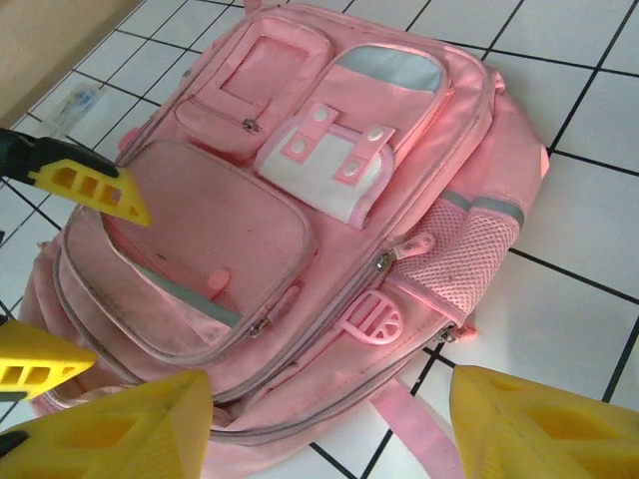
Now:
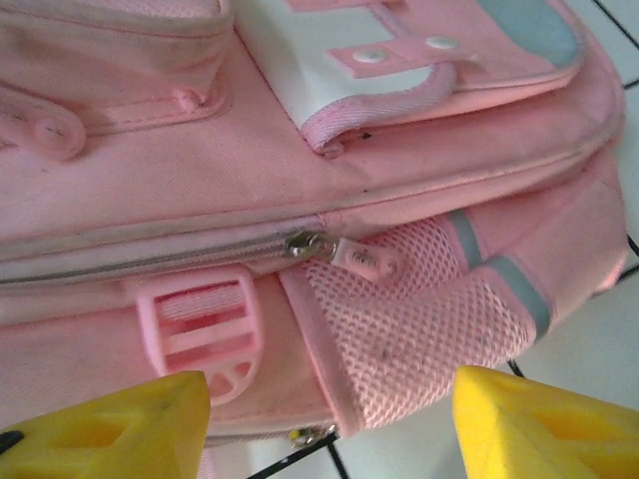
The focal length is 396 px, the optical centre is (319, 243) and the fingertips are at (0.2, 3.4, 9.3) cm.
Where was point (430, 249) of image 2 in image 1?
[442, 218]
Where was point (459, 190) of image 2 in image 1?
[430, 187]
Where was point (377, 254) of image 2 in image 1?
[415, 240]
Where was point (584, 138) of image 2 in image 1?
[476, 106]
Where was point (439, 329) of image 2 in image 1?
[467, 250]
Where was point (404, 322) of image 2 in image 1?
[450, 258]
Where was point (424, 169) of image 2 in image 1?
[408, 192]
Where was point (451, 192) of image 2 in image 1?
[427, 191]
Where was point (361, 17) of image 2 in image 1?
[331, 141]
